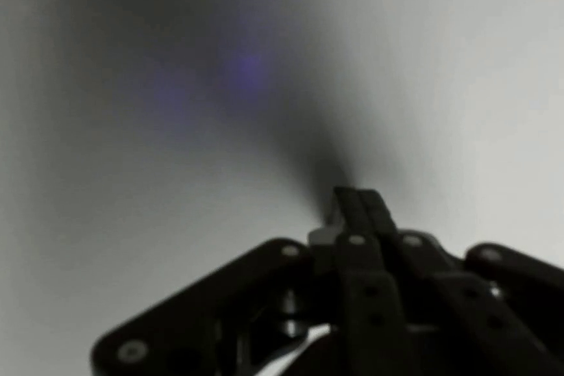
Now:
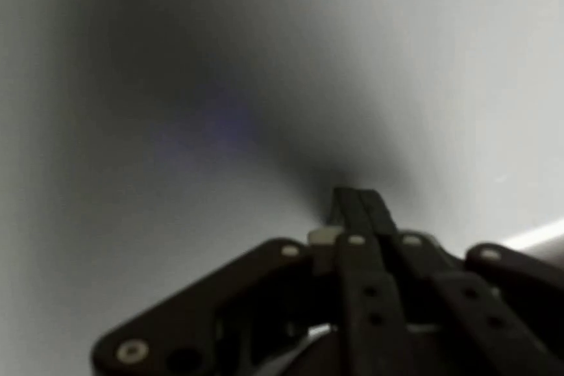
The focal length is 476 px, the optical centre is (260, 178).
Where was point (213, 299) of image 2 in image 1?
on the gripper
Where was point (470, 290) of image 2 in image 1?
on the gripper
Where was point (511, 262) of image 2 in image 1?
on the gripper
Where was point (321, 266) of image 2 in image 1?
on the gripper
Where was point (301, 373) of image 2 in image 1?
on the gripper
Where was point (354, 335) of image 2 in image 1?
on the gripper
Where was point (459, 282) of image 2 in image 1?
on the gripper
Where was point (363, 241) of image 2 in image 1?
on the gripper
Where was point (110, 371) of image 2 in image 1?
on the gripper
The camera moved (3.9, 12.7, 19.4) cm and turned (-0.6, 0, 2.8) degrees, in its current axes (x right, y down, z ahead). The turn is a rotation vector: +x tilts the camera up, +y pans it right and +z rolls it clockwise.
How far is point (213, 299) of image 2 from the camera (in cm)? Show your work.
Same point in image 1: it moves with the camera, so can't triangulate
Depth ≈ 10.1 cm
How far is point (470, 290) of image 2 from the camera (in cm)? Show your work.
Same point in image 1: it moves with the camera, so can't triangulate
Depth ≈ 9.9 cm
